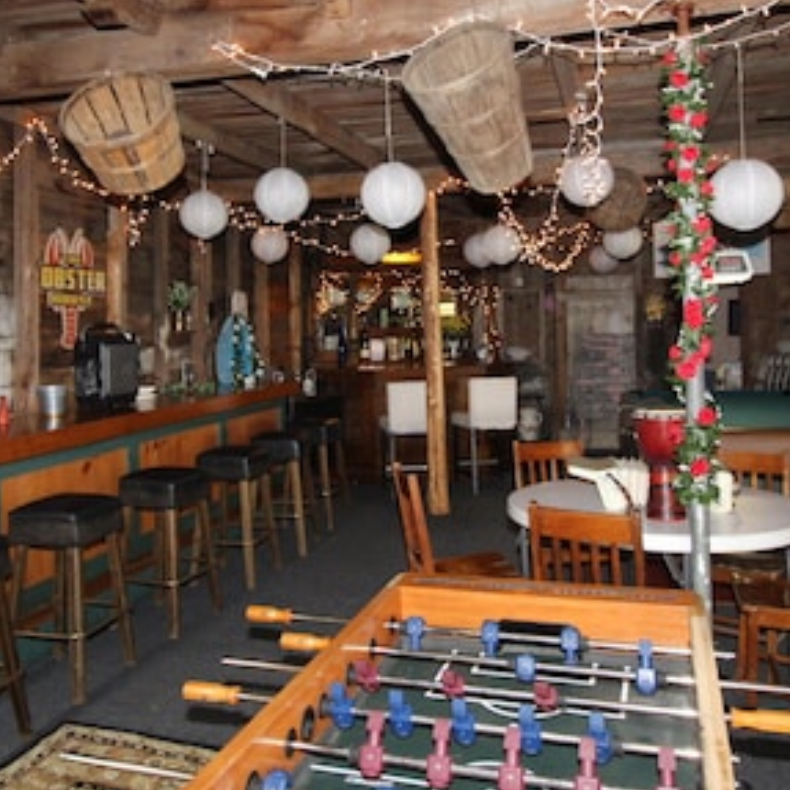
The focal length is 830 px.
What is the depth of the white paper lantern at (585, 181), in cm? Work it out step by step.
Edge pixels: (557, 181), (614, 181)
Actual span: about 30.5 cm
Span in the image = 614 - 557 = 57 px
Depth = focal length * actual span / span in the image = 830 * 30.5 / 57 = 444.1 cm
